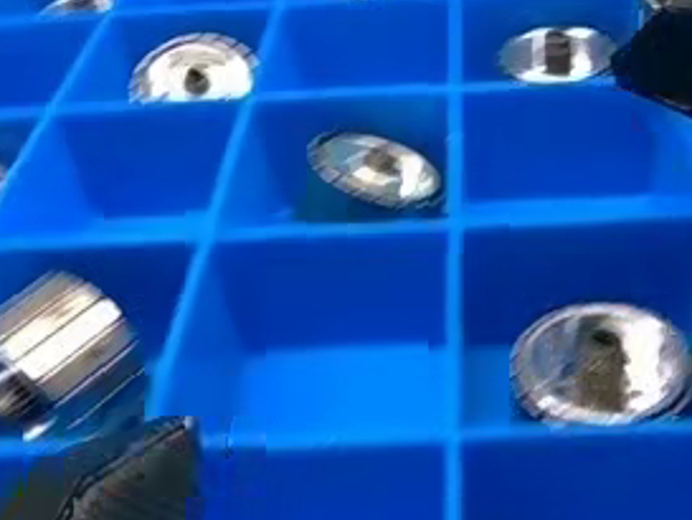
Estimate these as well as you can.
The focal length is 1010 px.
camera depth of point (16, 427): 7.9 inches
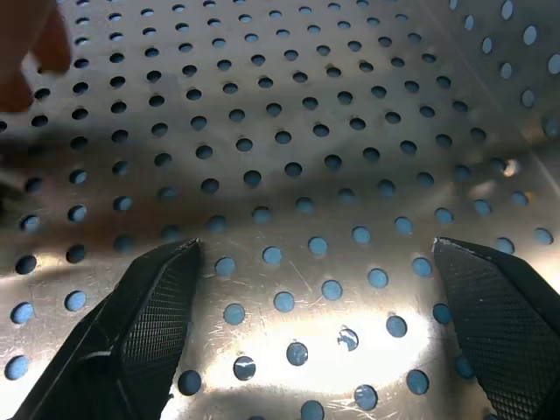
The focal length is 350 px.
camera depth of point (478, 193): 4.7 inches
